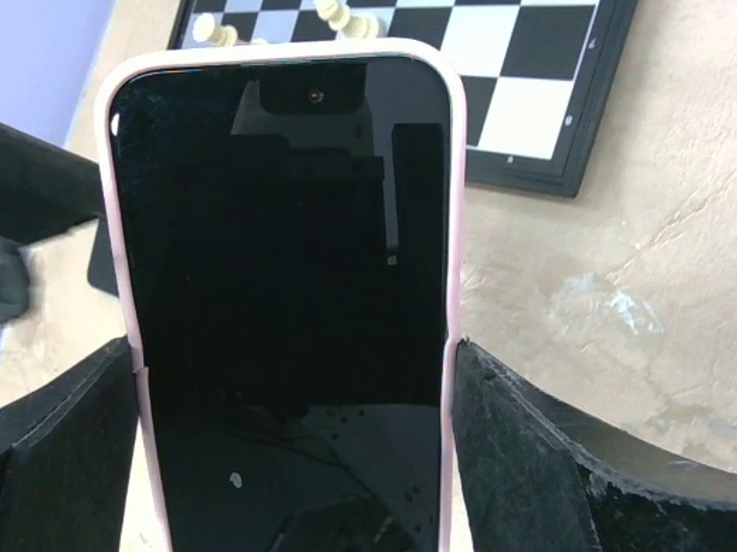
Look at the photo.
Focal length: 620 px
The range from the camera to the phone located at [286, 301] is 5.2 in.
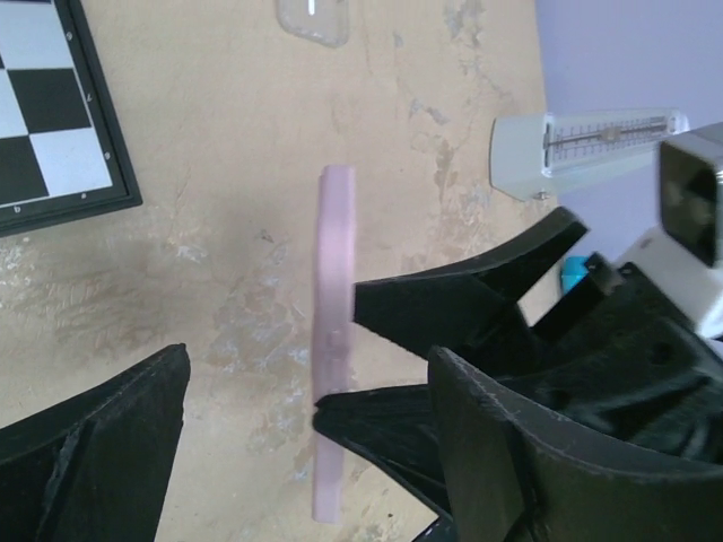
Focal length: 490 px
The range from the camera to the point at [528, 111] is 28.0 in.
